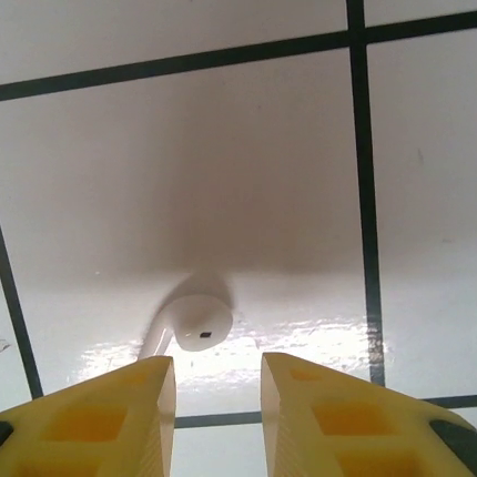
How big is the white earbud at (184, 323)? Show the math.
Actual span: about 2.4 cm
Edge pixels: (147, 329), (232, 317)
Span in pixels = sqrt((232 - 147)^2 + (329 - 317)^2) = 86 px
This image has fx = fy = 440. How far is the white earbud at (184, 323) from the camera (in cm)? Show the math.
Depth = focal length * actual span / span in pixels = 440 * 2.4 / 86 = 12.3 cm
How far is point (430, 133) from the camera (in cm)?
10.6
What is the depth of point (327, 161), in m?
0.109
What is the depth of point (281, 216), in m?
0.113
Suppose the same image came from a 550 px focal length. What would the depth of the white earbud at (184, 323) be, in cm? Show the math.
Depth = focal length * actual span / span in pixels = 550 * 2.4 / 86 = 15.3 cm
